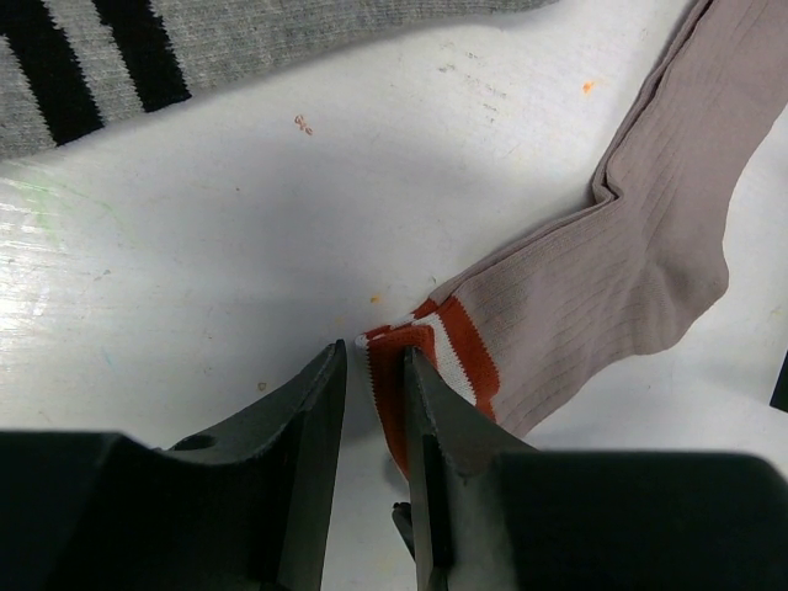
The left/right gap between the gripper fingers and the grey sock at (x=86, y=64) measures 5.7cm left.
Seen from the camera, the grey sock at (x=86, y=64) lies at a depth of 9.8cm.
